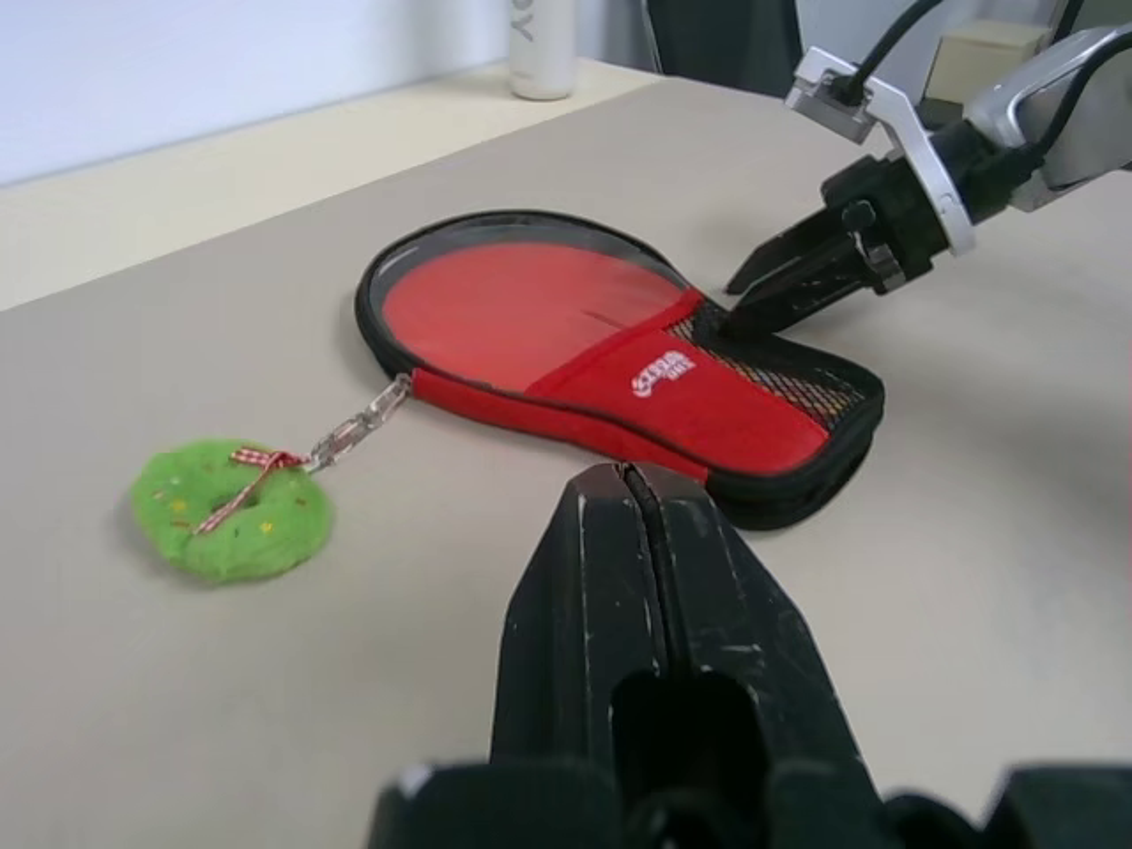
How wide do my fingers need to spread to hold the fuzzy green charm? I need it in centimeters. Leave out the unit. Answer: 7.0
Need depth of the small shiny metal clip from the camera. I need it in centimeters. Leave out the unit. Answer: 30.7
Depth to the fuzzy green charm, please. I need it in centimeters. Leave out the unit. Answer: 25.3
